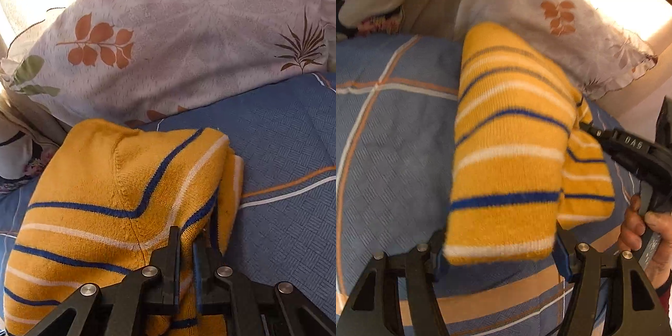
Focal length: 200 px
distance from camera to the white leaf-print pillow at (x=173, y=43) in mm? A rough figure will do. -> 174
what's the real distance the white leaf-print pillow at (x=173, y=43) to pixel (x=37, y=220)
Answer in mm. A rough figure will do. -> 201
Could you estimate how far pixel (x=66, y=229) is from the camera in mm? A rough figure will do. -> 113
Which sits further from the lens, pixel (x=292, y=94) or pixel (x=37, y=220)? -> pixel (x=292, y=94)
What's the camera depth reading for pixel (x=89, y=293) in mm? A rough figure will do. -> 60
